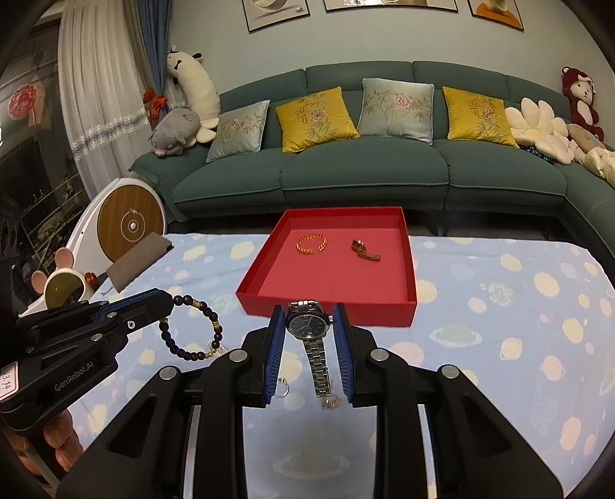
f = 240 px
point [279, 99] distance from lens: 1.365 meters.
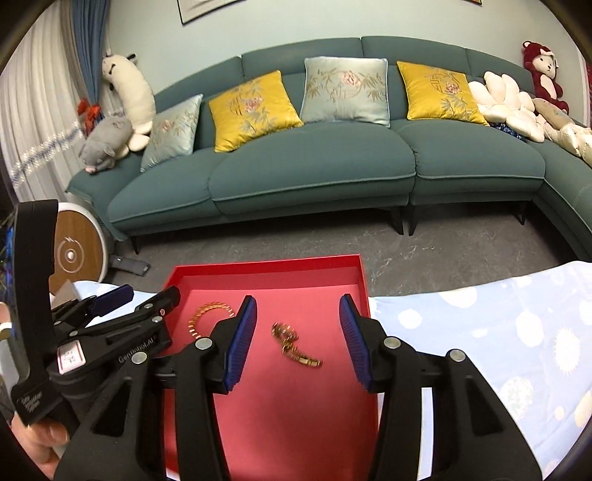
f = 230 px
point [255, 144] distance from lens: 0.866 meters.
